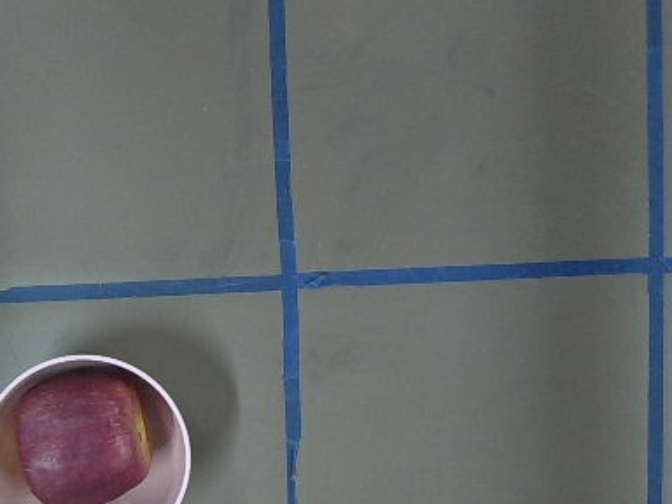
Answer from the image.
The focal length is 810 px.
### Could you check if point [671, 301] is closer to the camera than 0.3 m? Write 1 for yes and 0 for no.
0

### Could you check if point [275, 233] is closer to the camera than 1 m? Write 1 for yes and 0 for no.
1

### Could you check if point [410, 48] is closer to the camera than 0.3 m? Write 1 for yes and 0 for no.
0

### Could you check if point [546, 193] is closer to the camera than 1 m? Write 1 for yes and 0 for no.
1

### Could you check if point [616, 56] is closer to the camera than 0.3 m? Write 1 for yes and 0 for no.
0

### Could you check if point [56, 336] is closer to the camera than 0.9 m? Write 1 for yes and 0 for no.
1

